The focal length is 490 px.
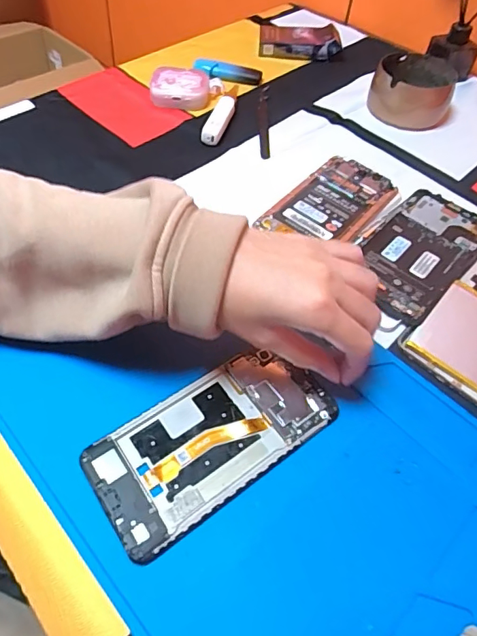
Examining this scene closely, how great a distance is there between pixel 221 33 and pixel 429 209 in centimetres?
42.2

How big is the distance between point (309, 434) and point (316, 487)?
30 mm

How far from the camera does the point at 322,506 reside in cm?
29.5

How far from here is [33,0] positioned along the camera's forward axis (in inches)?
43.23

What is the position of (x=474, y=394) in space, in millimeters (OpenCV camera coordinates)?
(157, 50, 343)

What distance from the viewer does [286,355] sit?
29.1 cm

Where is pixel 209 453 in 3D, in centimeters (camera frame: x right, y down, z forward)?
(-1.8, 8.0, 30.0)

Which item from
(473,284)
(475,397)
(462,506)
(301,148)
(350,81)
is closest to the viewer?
(462,506)

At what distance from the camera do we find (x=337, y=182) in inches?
17.45

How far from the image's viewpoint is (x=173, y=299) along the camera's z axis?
10.36 inches

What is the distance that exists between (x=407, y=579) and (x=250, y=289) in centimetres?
17.2

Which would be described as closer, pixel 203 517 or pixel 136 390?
pixel 203 517

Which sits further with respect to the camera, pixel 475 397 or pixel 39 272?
pixel 475 397

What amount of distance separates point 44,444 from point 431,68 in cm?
55.4

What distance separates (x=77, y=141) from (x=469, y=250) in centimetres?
40.0

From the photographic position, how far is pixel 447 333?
1.195 feet

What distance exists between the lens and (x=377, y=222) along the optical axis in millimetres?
427

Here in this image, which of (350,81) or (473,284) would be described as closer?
(473,284)

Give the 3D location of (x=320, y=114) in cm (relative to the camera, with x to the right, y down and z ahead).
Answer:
(9.4, -23.4, 54.5)

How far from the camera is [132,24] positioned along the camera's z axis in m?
1.562

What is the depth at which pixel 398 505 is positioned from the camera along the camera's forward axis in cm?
29.8

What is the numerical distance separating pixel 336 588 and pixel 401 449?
0.291ft

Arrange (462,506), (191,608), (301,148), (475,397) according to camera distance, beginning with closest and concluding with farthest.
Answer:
(191,608), (462,506), (475,397), (301,148)
